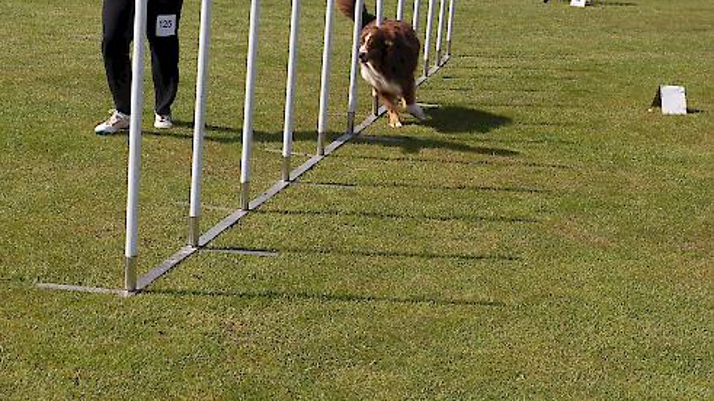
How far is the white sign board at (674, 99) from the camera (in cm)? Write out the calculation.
Endpoints: (672, 84), (672, 115)
Actual size ≈ 23.7 cm
Size in pixels = 115 - 84 = 31 px
Focal length ≈ 1280 px
Depth = focal length · actual size / size in pixels = 1280 · 23.7 / 31 = 978.6 cm
